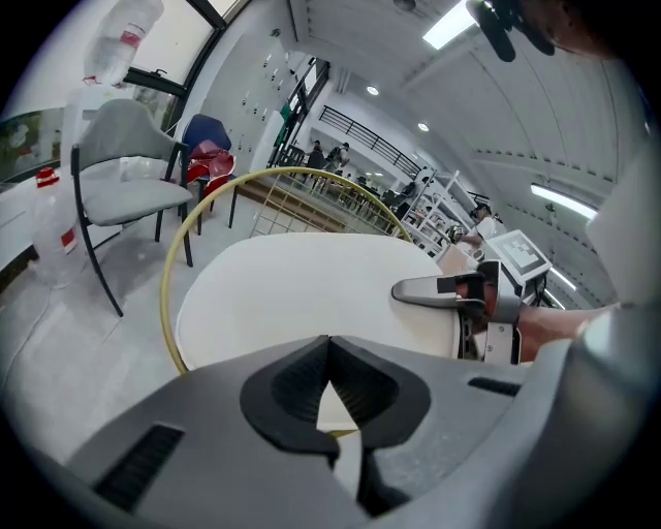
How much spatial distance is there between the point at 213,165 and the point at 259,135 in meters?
1.29

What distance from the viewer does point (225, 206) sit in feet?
4.82

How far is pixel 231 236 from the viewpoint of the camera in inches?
45.35

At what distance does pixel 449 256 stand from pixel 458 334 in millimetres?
697

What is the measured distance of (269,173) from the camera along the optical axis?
301 millimetres

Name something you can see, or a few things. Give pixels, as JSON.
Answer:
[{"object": "cushion", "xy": [301, 290]}]

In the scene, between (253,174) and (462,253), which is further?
(462,253)

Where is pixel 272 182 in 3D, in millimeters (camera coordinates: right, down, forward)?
(-959, -1333, 2399)

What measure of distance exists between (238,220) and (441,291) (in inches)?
64.91

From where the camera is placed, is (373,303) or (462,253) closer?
(373,303)

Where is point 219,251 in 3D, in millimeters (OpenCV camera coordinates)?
(-762, -66, 960)

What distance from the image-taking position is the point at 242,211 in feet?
5.17

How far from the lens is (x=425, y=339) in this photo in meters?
0.15

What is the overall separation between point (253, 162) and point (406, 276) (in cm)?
255.8

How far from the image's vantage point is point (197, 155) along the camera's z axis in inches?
30.07

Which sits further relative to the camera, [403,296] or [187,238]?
[187,238]

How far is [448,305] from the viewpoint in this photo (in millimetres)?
142

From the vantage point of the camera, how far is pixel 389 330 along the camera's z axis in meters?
0.17
